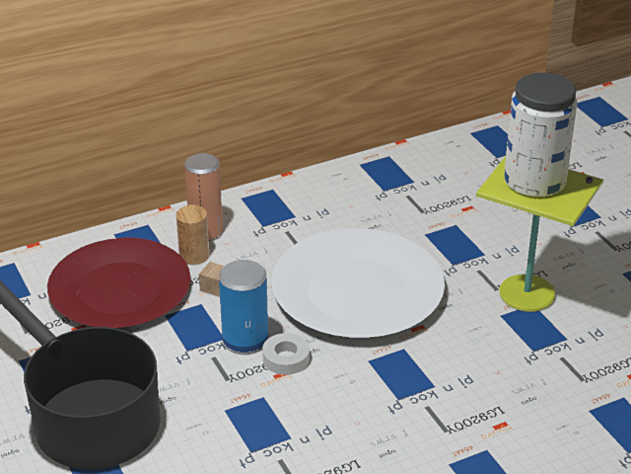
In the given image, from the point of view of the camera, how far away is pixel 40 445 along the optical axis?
1.75m

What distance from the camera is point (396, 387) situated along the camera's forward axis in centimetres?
184.3

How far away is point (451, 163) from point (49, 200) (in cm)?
72.1

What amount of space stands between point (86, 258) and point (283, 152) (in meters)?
0.65

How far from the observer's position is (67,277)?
2.01 meters

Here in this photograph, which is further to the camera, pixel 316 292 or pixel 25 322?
pixel 316 292

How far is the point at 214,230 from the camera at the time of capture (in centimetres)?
209.4

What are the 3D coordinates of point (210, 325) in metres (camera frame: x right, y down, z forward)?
(-0.151, 0.127, 1.946)

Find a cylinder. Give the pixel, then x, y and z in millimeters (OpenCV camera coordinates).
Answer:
(192, 234), at (-184, -4, 2021)

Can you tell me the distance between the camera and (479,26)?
265.2 centimetres

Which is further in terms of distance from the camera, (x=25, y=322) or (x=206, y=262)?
(x=206, y=262)

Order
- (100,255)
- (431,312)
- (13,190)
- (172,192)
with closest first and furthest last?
(431,312) → (100,255) → (13,190) → (172,192)

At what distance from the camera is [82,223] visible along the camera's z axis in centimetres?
247.7

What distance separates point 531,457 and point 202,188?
0.65m

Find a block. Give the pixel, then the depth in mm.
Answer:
(210, 278), 1982 mm

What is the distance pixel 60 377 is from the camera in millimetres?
1818

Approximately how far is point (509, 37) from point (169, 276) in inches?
40.26

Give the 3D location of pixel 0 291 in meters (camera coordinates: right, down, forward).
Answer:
(-0.427, 0.074, 1.827)

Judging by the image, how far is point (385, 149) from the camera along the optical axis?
7.581ft
